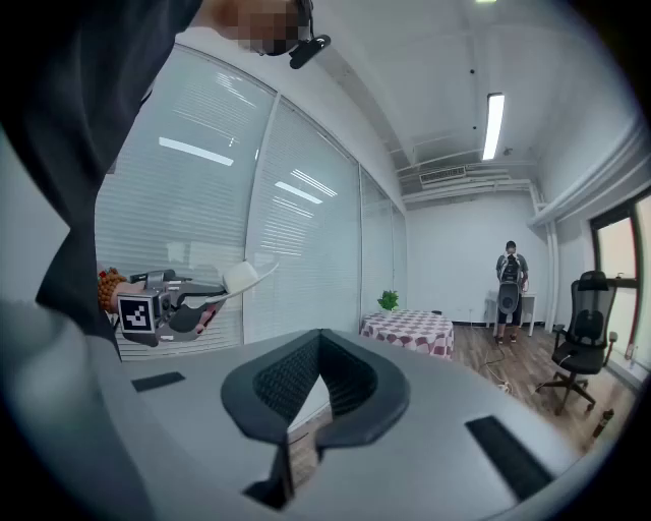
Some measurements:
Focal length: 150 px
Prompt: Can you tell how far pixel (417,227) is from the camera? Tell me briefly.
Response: 10.6 feet from the camera.

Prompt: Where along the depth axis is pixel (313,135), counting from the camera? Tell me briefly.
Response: 3.5 feet.

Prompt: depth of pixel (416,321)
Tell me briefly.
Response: Maybe 3.9 feet.

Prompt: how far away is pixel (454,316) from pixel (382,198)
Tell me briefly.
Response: Just about 9.2 feet.

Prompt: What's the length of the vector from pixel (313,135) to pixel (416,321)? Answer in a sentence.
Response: It comes to 6.0 feet.

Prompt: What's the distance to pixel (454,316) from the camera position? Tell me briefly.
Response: 8.3 feet from the camera.

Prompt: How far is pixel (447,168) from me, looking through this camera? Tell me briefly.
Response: Close to 7.1 feet.

